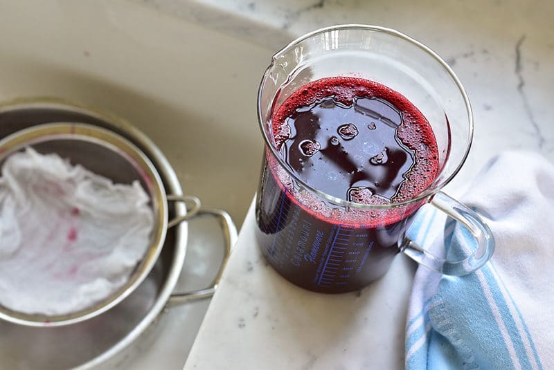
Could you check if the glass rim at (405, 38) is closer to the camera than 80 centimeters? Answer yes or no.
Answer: Yes.
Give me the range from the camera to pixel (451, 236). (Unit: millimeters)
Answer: 581 millimeters.
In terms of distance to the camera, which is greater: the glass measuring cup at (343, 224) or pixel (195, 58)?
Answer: Pixel (195, 58).
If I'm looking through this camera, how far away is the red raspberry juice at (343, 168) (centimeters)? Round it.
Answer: 51 centimeters.
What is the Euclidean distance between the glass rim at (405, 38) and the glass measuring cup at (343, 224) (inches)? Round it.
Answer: 5 inches.
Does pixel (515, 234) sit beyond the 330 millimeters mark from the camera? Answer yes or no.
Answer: Yes.
